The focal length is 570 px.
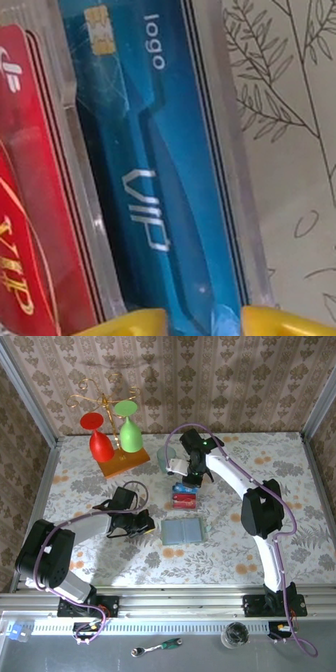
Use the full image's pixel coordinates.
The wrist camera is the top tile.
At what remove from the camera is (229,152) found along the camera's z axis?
11.6 cm

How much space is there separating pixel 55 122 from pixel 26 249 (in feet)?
0.14

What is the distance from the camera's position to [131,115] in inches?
5.06

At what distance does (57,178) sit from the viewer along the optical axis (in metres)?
0.13

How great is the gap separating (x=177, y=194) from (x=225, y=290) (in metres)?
0.02

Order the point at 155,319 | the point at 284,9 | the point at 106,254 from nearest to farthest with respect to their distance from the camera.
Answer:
the point at 155,319, the point at 106,254, the point at 284,9

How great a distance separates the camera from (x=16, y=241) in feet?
0.50

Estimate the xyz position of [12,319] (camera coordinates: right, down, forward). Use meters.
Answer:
(-0.045, 0.043, 0.169)

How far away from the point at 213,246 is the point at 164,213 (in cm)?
1.5

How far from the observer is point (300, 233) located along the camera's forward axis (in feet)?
0.61

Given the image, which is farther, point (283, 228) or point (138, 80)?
point (283, 228)

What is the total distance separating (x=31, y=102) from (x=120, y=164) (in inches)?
1.01

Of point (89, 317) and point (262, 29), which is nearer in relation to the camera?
point (89, 317)

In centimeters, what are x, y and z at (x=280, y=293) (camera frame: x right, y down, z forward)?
(3.8, 4.2, 19.2)

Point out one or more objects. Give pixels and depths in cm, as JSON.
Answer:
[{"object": "blue card", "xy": [167, 222], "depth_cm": 13.2}, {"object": "red card", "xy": [7, 207], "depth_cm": 14.8}, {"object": "credit cards", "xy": [144, 164], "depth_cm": 13.1}]

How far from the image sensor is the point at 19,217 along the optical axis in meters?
0.15

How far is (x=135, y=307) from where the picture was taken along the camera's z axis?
0.15 m

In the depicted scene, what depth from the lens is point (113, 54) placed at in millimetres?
126
